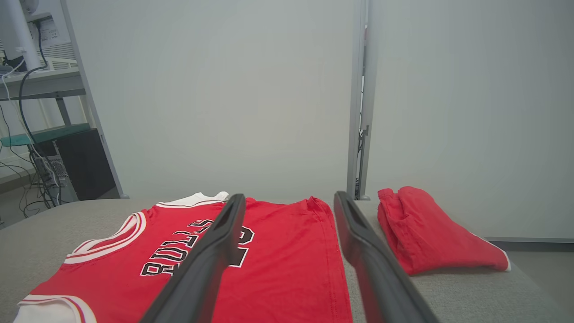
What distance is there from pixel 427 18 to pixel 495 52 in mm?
218

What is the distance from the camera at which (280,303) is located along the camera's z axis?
0.850ft

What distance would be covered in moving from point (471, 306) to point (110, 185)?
7.108 feet

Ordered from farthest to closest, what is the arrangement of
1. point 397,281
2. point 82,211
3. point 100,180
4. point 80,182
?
1. point 100,180
2. point 80,182
3. point 82,211
4. point 397,281

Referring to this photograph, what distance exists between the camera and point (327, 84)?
695mm

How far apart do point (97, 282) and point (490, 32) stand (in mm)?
1032

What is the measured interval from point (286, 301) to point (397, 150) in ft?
2.149

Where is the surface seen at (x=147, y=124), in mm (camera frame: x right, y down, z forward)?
(-520, -202, 816)

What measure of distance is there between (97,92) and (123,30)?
0.828ft

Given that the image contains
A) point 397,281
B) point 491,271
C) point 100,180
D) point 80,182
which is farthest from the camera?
point 100,180

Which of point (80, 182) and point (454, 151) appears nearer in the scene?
point (454, 151)

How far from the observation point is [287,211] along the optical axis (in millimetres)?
460

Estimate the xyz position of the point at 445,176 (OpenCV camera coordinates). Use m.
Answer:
(0.545, -0.011, 0.753)

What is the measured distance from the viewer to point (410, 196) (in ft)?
1.203

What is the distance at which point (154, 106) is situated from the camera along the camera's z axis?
2.583 ft

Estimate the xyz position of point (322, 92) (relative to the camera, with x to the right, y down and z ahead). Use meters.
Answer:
(0.111, -0.276, 0.705)

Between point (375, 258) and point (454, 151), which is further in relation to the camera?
point (454, 151)

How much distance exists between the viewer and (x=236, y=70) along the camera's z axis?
2.329 ft

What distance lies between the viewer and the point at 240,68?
70.7 centimetres

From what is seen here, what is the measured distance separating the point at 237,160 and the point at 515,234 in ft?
3.540

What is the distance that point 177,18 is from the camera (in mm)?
673

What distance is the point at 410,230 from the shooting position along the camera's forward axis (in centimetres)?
30.5

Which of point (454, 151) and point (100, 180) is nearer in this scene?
point (454, 151)
